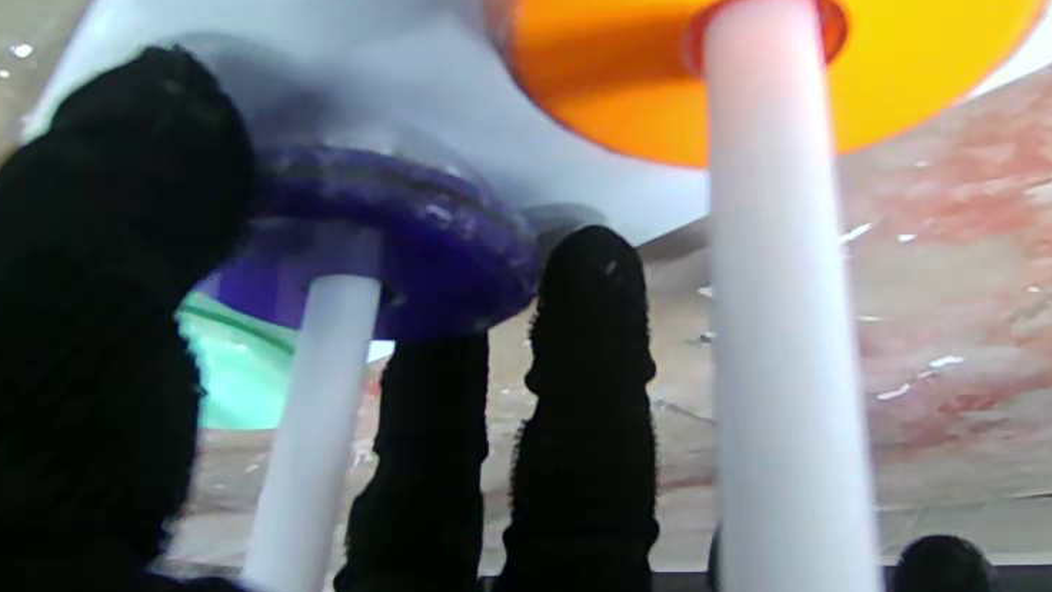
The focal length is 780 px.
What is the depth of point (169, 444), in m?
0.066
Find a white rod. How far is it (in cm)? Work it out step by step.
Location: (309, 461)
Opposite edges: (277, 436), (349, 452)
Size in pixels = √((349 − 277)² + (452 − 436)²) = 74 px
Physical size ≈ 1.0 cm
Depth = focal length × physical size ÷ size in pixels = 780 × 1.0 ÷ 74 = 10.5 cm
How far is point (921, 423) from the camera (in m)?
0.307
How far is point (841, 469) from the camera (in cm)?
6.1
